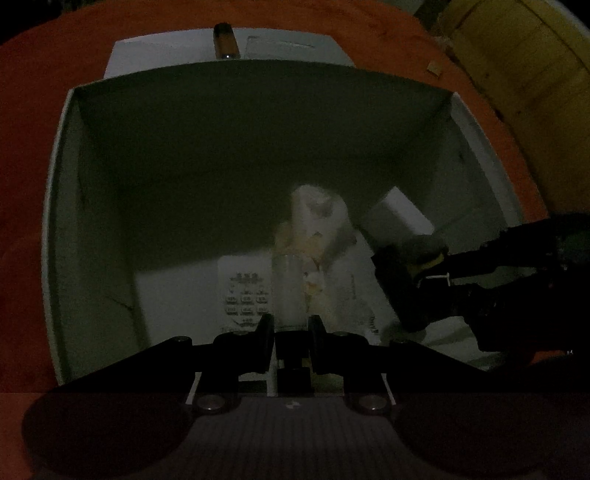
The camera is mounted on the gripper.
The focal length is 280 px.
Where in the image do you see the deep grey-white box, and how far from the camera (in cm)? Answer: (62,207), 10 cm
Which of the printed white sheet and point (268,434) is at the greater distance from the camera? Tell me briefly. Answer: The printed white sheet is further away.
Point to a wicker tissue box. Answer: I don't see a wicker tissue box.
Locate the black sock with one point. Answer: I don't see any black sock in this image.
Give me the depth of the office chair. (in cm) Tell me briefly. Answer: I can't spot any office chair.
